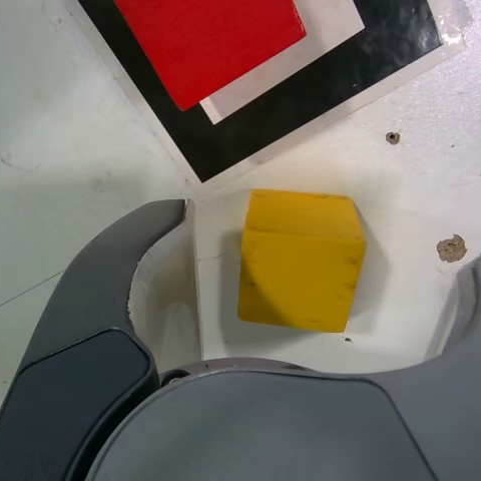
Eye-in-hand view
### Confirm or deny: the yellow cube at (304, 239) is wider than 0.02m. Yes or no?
Yes.

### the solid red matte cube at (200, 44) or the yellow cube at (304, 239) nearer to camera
The solid red matte cube.

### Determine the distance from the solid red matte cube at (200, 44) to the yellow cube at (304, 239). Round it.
~3in.

